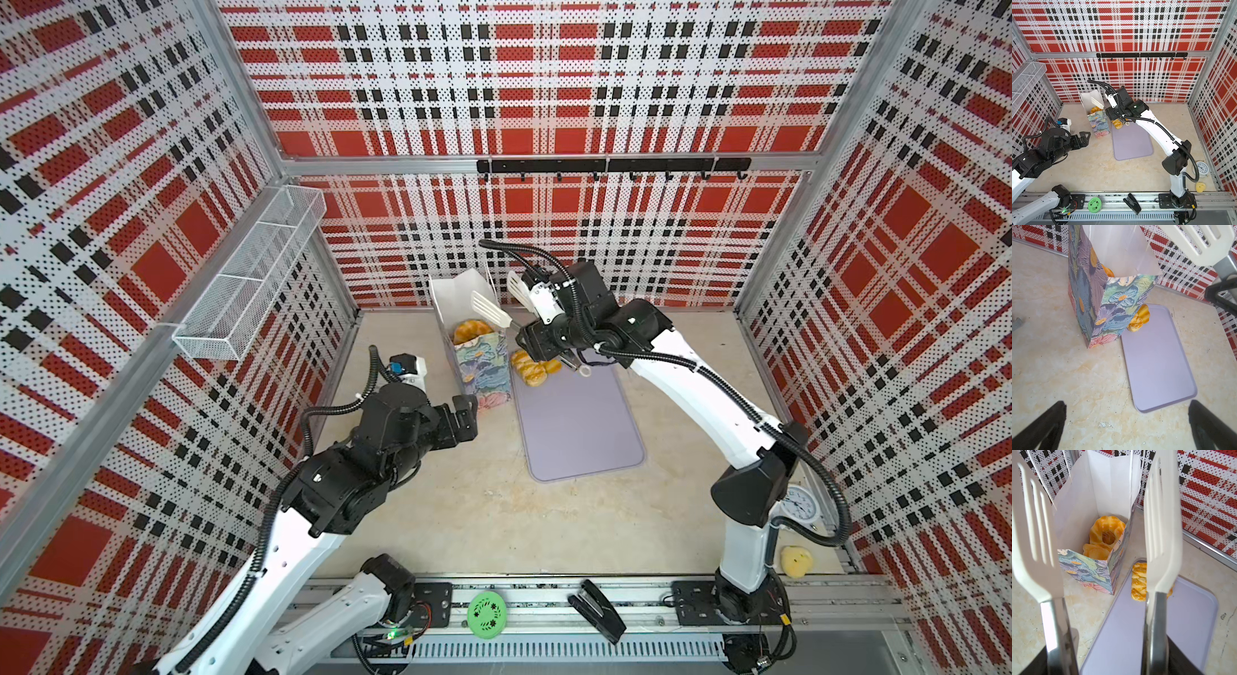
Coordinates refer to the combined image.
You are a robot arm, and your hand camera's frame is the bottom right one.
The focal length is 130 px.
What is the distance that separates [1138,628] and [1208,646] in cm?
17.9

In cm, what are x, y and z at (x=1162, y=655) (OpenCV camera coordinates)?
(1.8, 4.2, 6.5)

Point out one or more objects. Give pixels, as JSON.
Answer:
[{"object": "ring doughnut", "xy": [1106, 531]}, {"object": "paper bag", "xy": [1087, 570]}]

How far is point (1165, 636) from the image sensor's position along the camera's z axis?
0.071m

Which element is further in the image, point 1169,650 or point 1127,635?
point 1127,635

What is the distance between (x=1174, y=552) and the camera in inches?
2.65

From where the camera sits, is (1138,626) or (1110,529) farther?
(1138,626)

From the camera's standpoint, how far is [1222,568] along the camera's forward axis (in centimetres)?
45.9

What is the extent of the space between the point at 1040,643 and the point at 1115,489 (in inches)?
17.58

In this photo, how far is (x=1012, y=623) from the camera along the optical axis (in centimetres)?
35.5

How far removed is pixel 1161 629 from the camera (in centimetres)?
7.0

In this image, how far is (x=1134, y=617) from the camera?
15.10 inches

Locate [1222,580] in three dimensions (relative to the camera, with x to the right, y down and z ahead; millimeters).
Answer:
(304, 54, 444)

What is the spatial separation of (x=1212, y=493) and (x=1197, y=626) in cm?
35.8

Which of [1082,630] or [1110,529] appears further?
[1082,630]

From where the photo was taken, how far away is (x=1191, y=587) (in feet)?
1.396

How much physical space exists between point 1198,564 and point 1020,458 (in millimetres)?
503

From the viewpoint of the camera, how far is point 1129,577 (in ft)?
1.400
